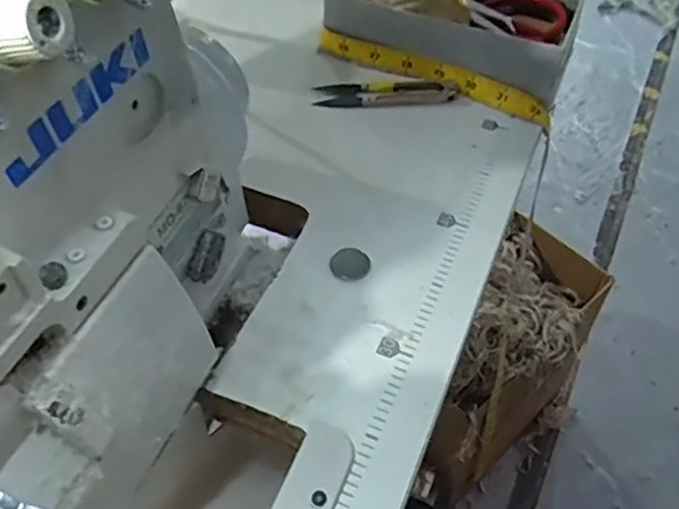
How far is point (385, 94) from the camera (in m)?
0.468
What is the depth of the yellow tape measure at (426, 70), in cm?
47.8
